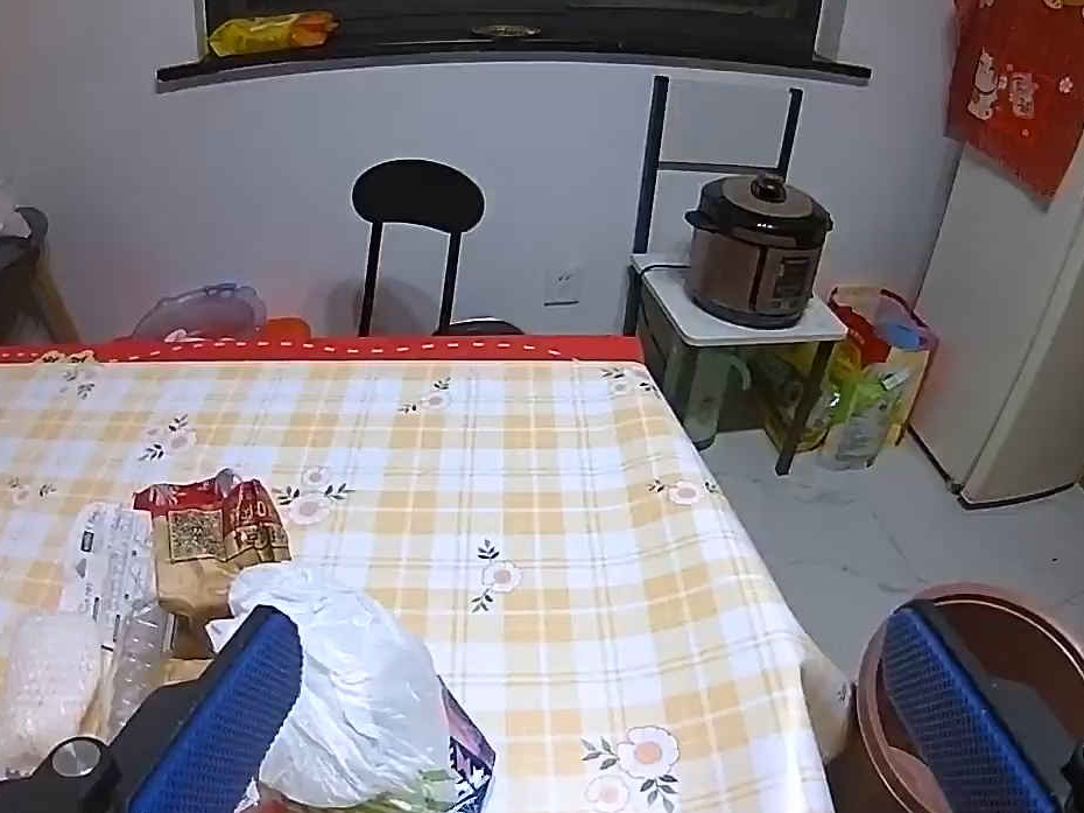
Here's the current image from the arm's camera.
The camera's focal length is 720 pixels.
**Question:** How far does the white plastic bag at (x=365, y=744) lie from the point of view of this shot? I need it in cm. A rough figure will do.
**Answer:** 29 cm

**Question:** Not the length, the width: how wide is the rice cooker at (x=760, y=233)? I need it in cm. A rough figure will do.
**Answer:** 26 cm

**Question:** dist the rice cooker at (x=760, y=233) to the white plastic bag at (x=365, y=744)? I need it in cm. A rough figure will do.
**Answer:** 119 cm

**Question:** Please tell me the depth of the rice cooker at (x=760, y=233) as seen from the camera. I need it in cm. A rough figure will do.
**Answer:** 130 cm

